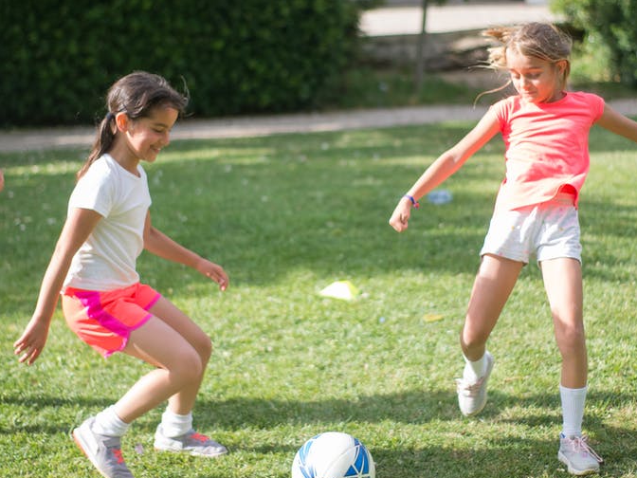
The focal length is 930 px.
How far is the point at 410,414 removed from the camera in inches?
166

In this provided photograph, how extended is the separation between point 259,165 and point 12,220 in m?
2.95

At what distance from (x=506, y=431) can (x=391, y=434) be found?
50 cm

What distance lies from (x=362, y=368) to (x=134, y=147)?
1810 millimetres

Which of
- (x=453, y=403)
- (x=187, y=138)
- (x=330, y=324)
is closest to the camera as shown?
(x=453, y=403)

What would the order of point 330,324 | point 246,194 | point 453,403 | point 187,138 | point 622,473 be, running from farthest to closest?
point 187,138, point 246,194, point 330,324, point 453,403, point 622,473

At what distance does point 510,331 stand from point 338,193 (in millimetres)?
3643

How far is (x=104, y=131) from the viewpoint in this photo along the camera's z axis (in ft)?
11.9

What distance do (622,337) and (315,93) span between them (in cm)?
975

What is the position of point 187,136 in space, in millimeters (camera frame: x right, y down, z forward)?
(-1748, -1372, 12516)

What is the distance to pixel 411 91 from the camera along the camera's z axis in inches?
587

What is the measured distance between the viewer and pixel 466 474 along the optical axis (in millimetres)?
3648

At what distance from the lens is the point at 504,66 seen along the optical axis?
3.88 m

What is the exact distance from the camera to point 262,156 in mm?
10732

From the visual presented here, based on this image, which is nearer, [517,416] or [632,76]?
[517,416]

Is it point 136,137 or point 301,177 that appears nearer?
point 136,137

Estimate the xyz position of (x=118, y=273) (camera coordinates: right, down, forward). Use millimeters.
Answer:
(-780, 135, 3668)

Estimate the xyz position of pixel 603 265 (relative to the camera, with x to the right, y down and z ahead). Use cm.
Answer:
(183, 17, 592)

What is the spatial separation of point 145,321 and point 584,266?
130 inches

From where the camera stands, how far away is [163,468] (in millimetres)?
3840

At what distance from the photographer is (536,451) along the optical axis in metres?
3.80

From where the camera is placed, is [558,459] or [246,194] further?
[246,194]

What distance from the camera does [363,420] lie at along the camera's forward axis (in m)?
4.20
